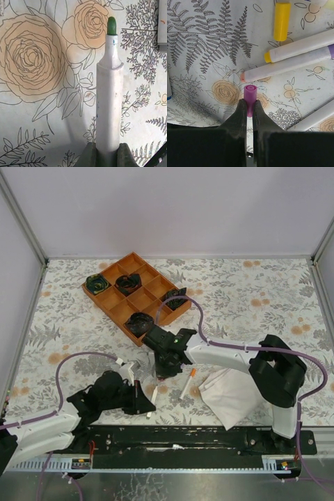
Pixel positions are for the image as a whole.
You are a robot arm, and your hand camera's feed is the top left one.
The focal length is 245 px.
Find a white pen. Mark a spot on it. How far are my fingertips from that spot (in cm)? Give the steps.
Where the fingertips would meet: pixel (107, 148), depth ≈ 14.9 cm
White pen: pixel (109, 91), depth ≈ 10.9 cm
Forward = object depth − fingertip depth = 10.9 − 14.9 = -4.0 cm
Right of the fingertips ≈ 0.2 cm
Down from the fingertips ≈ -3.1 cm
Total distance = √(forward² + right² + down²) = √((-4.0)² + 0.2² + (-3.1)²) = 5.1 cm
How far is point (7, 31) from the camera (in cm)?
10.6
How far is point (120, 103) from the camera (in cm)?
11.6
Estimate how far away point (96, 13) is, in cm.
13.8
